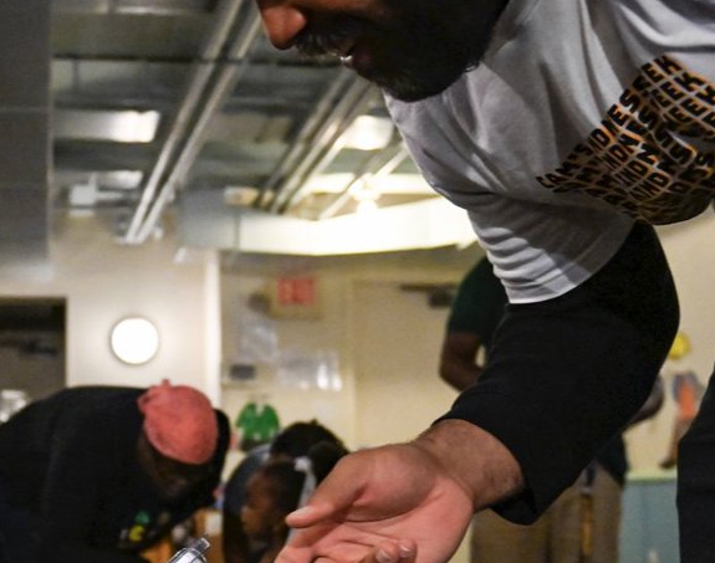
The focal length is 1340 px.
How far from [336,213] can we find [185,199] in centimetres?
110

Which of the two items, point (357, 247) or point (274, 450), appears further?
point (357, 247)

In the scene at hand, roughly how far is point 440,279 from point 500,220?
27.1ft

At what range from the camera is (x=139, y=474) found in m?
2.81

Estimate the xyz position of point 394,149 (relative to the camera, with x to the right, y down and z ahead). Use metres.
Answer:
(0.19, -0.68, 7.05)

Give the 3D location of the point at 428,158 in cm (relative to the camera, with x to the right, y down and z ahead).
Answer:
(6, -10, 111)

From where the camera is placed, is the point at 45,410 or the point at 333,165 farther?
the point at 333,165

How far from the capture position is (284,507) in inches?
108

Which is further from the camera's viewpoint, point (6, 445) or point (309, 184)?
point (309, 184)

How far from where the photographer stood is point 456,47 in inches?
36.1

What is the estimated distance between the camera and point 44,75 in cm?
496

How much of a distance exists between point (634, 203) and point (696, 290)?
6.01 meters

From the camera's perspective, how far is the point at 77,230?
9135 millimetres

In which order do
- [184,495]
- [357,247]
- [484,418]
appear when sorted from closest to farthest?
[484,418] → [184,495] → [357,247]

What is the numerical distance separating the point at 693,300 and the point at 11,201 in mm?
3471

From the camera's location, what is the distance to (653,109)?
870 mm

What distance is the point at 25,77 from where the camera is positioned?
4.96 metres

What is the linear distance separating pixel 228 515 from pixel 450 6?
8.50 feet

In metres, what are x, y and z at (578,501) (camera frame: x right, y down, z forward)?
(0.48, 0.48, 2.95)

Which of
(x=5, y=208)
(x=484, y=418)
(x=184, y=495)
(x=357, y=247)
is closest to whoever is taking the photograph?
(x=484, y=418)

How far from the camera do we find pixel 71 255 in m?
9.07

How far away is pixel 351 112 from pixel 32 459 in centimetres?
351

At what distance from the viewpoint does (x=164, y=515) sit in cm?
289
